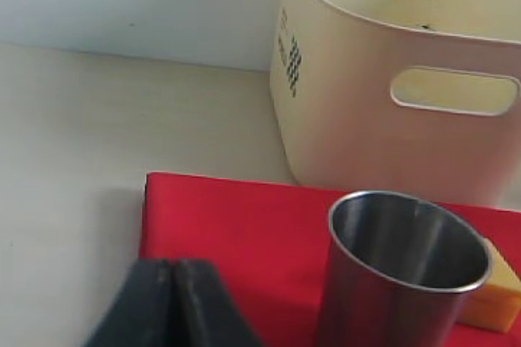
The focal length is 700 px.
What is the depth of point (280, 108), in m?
0.61
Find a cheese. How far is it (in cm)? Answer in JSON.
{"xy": [494, 306], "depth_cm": 38.9}
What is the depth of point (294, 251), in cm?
43.3
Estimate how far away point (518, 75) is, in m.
0.44
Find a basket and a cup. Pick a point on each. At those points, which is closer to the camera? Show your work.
Basket: at (421, 62), depth ≈ 44.0 cm
Cup: at (408, 261), depth ≈ 36.5 cm
Depths: 36.5 < 44.0
Closer to the camera: cup
